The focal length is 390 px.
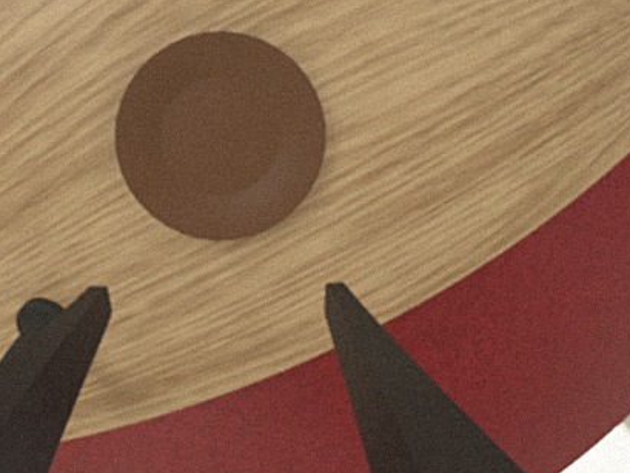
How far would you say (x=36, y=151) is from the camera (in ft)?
1.19

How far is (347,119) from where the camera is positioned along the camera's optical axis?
0.43m

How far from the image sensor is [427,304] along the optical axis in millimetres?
1727

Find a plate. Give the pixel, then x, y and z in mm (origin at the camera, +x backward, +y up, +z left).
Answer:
(221, 136), at (-405, 109, 102)

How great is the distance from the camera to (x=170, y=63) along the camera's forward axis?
0.35 metres

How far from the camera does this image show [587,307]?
209.6cm

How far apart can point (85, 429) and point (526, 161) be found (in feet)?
2.67

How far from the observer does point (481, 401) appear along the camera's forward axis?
2.13 metres

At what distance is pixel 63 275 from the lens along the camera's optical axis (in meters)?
0.42

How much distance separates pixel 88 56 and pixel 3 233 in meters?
0.26

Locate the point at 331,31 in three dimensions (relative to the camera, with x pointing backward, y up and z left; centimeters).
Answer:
(-39.3, 22.7, -2.6)

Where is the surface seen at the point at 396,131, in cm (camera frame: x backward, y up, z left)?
(-45.2, 12.3, -10.1)

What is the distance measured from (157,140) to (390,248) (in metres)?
0.32

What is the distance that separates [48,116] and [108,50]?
0.350 ft

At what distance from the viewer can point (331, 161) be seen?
0.45 meters
